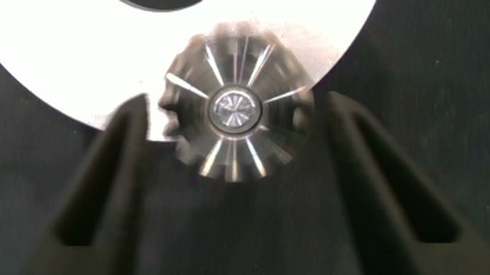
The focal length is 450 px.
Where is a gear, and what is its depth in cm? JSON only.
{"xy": [233, 111], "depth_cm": 11.4}
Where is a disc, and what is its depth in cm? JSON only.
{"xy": [25, 4], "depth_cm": 14.2}
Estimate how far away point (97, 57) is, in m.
0.147
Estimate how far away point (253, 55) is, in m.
0.116
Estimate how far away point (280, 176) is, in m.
0.164
